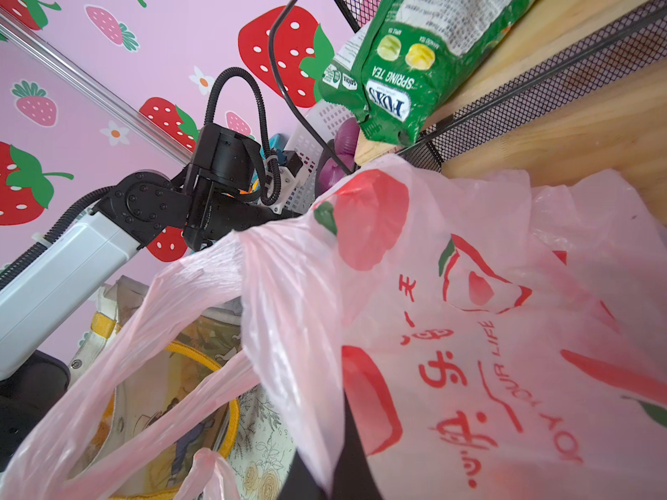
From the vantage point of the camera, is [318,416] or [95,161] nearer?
[318,416]

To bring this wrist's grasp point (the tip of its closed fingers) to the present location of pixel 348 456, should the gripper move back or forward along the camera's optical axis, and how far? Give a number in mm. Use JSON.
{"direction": "back", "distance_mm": 30}

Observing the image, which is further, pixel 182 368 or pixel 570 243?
pixel 182 368

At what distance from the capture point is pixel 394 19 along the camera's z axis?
152mm

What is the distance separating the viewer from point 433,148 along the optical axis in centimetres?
34.8

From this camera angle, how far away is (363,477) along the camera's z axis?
0.06m

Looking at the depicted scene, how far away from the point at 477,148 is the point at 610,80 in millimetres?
117

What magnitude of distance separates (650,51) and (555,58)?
206mm

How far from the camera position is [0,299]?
24.7 cm

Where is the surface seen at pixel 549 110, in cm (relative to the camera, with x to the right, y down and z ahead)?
(22.0, -13.4, 28.5)

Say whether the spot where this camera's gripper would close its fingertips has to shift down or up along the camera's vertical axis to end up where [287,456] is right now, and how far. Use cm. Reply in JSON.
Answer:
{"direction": "down", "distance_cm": 17.6}

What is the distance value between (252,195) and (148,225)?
122 millimetres

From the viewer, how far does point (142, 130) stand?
29.82 inches

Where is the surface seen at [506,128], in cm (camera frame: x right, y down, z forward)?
(19.3, -12.7, 31.1)

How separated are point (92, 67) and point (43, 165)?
9.74 inches

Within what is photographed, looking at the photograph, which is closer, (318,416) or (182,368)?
(318,416)

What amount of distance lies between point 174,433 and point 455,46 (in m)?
0.22

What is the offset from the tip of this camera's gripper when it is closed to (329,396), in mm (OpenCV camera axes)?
(1, -10, -16)

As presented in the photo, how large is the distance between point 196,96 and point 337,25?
391 millimetres

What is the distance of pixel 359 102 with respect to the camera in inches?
7.67

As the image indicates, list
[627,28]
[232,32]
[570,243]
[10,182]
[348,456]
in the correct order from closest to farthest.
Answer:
[348,456]
[627,28]
[570,243]
[232,32]
[10,182]

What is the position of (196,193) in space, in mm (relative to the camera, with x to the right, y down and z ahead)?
(-156, -61, 315)

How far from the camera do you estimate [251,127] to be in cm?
67.1

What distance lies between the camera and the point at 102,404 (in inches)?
4.56

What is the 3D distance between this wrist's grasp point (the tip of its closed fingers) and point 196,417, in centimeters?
8.0

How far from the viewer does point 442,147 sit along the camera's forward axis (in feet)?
1.12

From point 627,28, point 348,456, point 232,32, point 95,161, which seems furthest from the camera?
point 95,161
